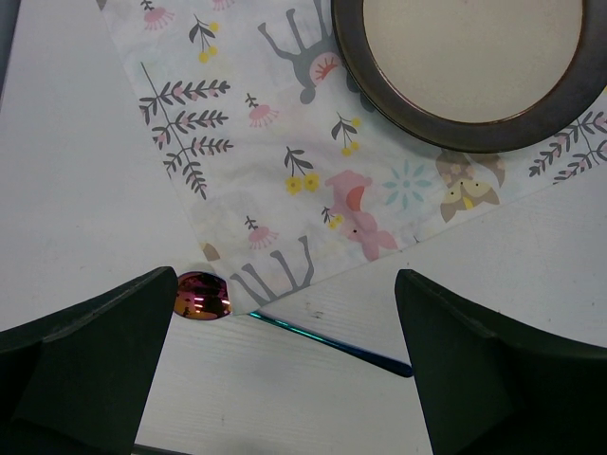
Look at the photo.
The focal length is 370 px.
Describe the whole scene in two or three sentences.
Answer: A white cloth printed with animals, flowers and leafy sprigs lies on a pale surface, with a round, dark-rimmed object resting on it at the upper right. A shiny, multicoloured spoon lies partly under the cloth's lower corner. Two dark gripper fingers reach in from the bottom left and right.
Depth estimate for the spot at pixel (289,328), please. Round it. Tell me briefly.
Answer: Maybe 30 cm.
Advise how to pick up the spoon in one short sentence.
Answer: Grip it by the exposed part of its thin handle and slide it gently out from under the cloth.
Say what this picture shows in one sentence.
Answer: It shows a view past two dark gripper fingers of a pale surface with a patterned cloth, a round dark-rimmed object and a shiny metallic spoon.
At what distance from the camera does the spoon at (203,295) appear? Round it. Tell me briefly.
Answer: 28 cm.
